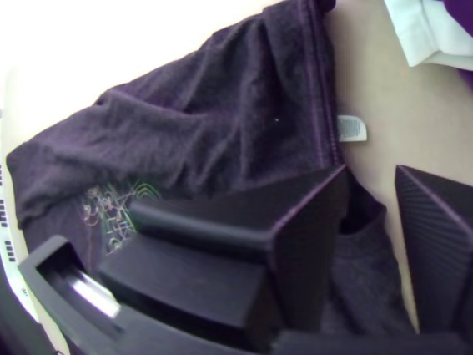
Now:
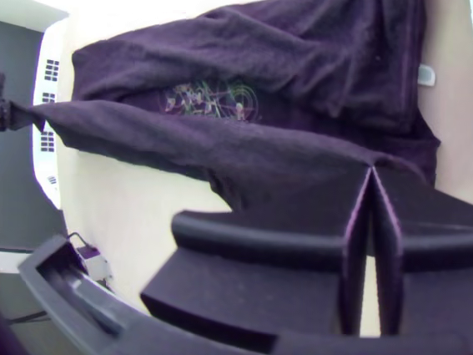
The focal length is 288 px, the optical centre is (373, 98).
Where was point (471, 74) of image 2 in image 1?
[415, 111]
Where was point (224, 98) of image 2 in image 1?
[130, 201]
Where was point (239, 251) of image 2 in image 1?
on the gripper
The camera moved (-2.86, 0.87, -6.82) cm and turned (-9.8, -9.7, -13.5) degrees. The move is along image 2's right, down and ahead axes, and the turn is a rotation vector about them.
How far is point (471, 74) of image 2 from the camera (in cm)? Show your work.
Same point in image 1: (415, 111)
Lens distortion: small
Corrected for the turn = (415, 111) rotated by (9.8, 9.7, 13.5) degrees = (468, 77)
Parallax in x = 468 - 471 = -3 px, too small to triangulate
Estimated depth ≈ 24.4 cm
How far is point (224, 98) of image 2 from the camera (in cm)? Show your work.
Same point in image 1: (130, 201)
Lens distortion: too large to triangulate
Estimated depth ≈ 27.7 cm
